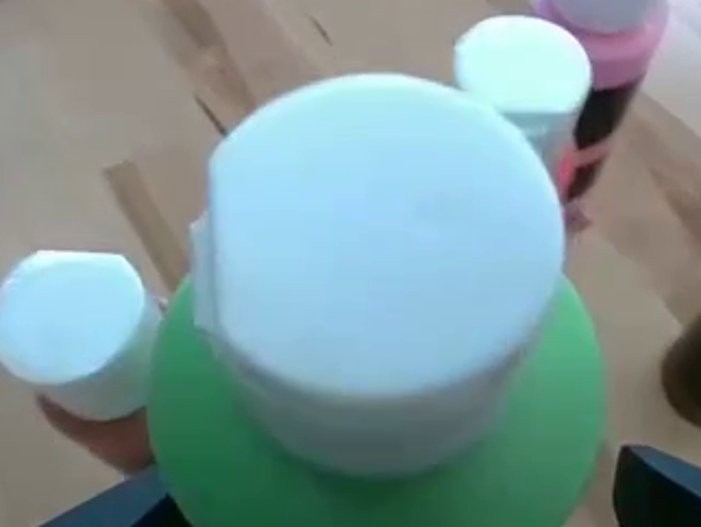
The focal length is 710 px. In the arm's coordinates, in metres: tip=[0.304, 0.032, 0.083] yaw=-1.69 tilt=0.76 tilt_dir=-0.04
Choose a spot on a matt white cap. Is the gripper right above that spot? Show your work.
Matt white cap: pixel (379, 249)
Going straight down, the gripper lands at: (432, 481)
Offset right in the picture ≈ -0.004 m
Offset up in the picture ≈ 0.003 m
Picture right, in the arm's axes = (cos(yaw), sin(yaw)) = (cos(-1.69), sin(-1.69)) = (-0.119, -0.993)
Picture up, in the arm's axes = (-sin(yaw), cos(yaw)) = (0.993, -0.119)
Move = offset right · picture right + offset up · picture up = -0.004 · (-0.119, -0.993) + 0.003 · (0.993, -0.119) = (0.003, 0.004) m
New position = tip + move = (0.304, 0.032) + (0.003, 0.004) = (0.307, 0.036) m
Distance to move = √(0.003² + 0.004²) = 0.005 m
Lined up (within 0.02 m)? 0.005 < 0.02, so yes
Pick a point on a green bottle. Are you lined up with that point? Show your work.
Green bottle: pixel (379, 467)
Going straight down, the gripper lands at: (432, 481)
Offset right in the picture ≈ -0.006 m
Offset up in the picture ≈ -0.009 m
Picture right, in the arm's axes = (cos(yaw), sin(yaw)) = (cos(-1.69), sin(-1.69)) = (-0.119, -0.993)
Picture up, in the arm's axes = (-sin(yaw), cos(yaw)) = (0.993, -0.119)
Move = offset right · picture right + offset up · picture up = -0.006 · (-0.119, -0.993) + (-0.009) · (0.993, -0.119) = (-0.008, 0.007) m
New position = tip + move = (0.304, 0.032) + (-0.008, 0.007) = (0.296, 0.039) m
Distance to move = √((-0.008)² + 0.007²) = 0.011 m
Lined up (within 0.02 m)? 0.011 < 0.02, so yes
